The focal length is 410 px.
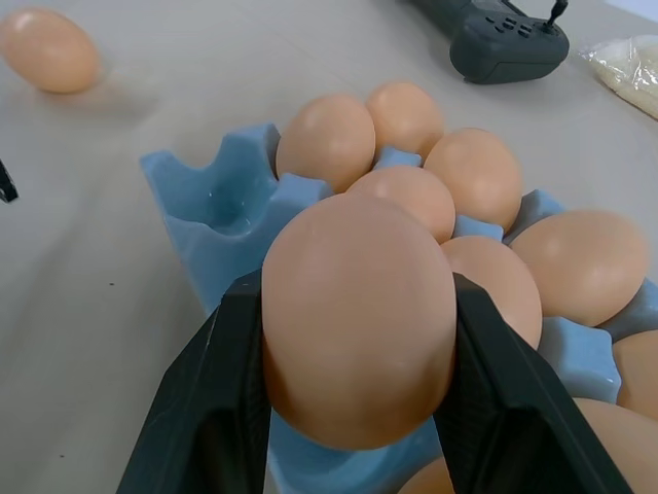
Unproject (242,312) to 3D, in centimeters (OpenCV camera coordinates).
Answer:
(-1.4, 1.2, 6.9)

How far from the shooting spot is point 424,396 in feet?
0.21

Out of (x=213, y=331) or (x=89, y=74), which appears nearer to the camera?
(x=213, y=331)

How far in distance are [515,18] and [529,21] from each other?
13 mm

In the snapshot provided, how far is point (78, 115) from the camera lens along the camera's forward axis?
0.21 meters

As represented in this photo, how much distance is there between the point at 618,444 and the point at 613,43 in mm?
349

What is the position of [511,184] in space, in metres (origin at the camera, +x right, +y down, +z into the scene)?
(0.073, -0.023, 0.157)

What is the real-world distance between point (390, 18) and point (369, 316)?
35.0 centimetres

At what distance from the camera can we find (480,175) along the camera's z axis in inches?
6.03

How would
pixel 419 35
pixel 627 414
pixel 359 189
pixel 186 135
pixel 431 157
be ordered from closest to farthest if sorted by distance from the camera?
pixel 627 414 → pixel 359 189 → pixel 431 157 → pixel 186 135 → pixel 419 35

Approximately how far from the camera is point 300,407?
67mm

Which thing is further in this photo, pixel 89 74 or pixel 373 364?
pixel 89 74

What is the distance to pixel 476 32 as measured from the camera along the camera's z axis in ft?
0.89

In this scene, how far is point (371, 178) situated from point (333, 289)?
80mm

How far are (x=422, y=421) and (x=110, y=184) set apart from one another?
6.76 inches

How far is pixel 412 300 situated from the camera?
0.07 meters

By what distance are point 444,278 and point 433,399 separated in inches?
0.80

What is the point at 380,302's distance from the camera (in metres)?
0.06

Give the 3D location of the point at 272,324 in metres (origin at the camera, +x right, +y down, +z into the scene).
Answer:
(-0.009, 0.013, 0.068)

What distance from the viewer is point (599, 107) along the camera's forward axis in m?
0.29

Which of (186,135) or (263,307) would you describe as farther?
(186,135)

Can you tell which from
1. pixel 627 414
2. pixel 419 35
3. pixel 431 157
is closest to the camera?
pixel 627 414

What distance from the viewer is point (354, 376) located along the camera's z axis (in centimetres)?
6.3
